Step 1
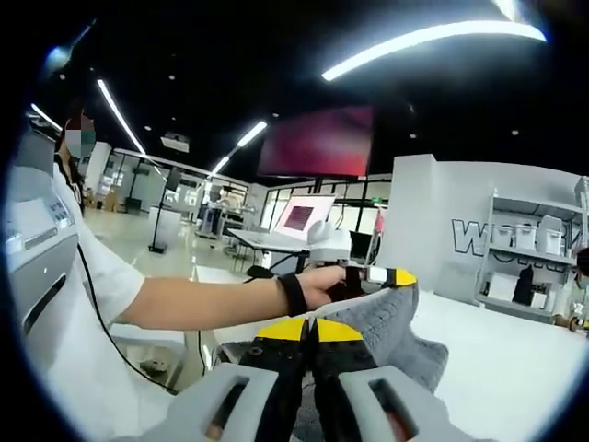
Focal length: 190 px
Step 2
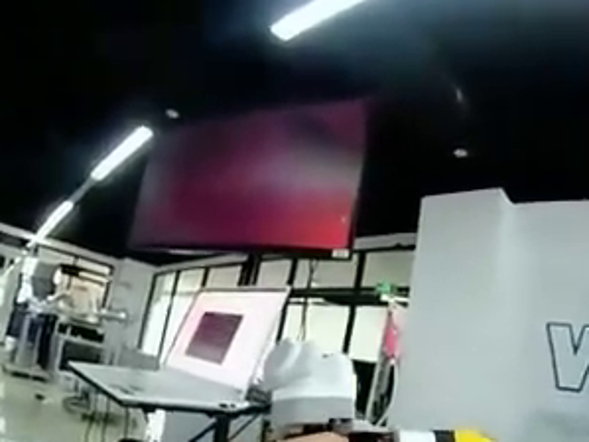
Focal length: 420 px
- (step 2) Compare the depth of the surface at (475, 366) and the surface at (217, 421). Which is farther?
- Of the pair the surface at (475, 366) and the surface at (217, 421), the one farther out is the surface at (475, 366).
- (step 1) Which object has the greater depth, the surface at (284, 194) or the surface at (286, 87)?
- Seen from the camera, of the surface at (284, 194) and the surface at (286, 87) the further one is the surface at (284, 194).
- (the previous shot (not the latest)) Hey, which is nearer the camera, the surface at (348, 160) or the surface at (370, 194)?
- Between the surface at (370, 194) and the surface at (348, 160), the nearer to the camera turns out to be the surface at (348, 160).
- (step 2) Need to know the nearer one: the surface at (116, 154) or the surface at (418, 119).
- Looking at the surface at (116, 154) and the surface at (418, 119), what sits nearer the lens is the surface at (418, 119).
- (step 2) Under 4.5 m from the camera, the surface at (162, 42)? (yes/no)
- Yes.
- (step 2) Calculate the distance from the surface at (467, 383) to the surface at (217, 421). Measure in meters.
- In the real scene, the surface at (467, 383) and the surface at (217, 421) are separated by 2.28 m, point to point.
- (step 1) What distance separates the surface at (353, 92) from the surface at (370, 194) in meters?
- distance from the surface at (353, 92) to the surface at (370, 194) is roughly 2.41 m
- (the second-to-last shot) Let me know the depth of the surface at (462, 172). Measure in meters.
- In camera coordinates, the surface at (462, 172) has a depth of 2.15 m.
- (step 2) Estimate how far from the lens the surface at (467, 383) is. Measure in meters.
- As far as I can tell, the surface at (467, 383) is 2.53 m from the camera.
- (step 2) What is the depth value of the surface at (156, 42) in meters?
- The surface at (156, 42) has a depth from the camera of 2.62 m.
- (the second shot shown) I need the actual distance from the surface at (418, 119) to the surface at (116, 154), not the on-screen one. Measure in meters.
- The surface at (418, 119) and the surface at (116, 154) sit about 2.60 m from each other.
